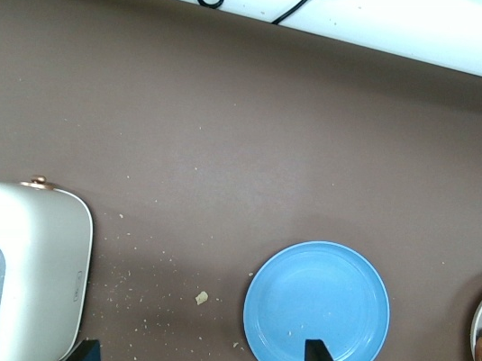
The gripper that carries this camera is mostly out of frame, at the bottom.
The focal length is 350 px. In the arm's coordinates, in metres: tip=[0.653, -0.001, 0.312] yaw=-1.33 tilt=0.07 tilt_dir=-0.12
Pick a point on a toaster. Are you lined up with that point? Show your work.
Toaster: pixel (13, 242)
Going straight down, the gripper lands at: (212, 256)
Offset right in the picture ≈ -0.177 m
Offset up in the picture ≈ 0.037 m
Picture right, in the arm's axes = (cos(yaw), sin(yaw)) = (cos(-1.33), sin(-1.33)) = (0.238, -0.971)
Picture up, in the arm's axes = (-sin(yaw), cos(yaw)) = (0.971, 0.238)
Move = offset right × picture right + offset up × picture up = -0.177 × (0.238, -0.971) + 0.037 × (0.971, 0.238) = (-0.006, 0.181) m
Goal = tip + move = (0.653, -0.001) + (-0.006, 0.181) = (0.647, 0.180) m
Length of the move = √((-0.006)² + 0.181²) = 0.181 m
Lined up (within 0.02 m)? 0.181 ≥ 0.02, so no
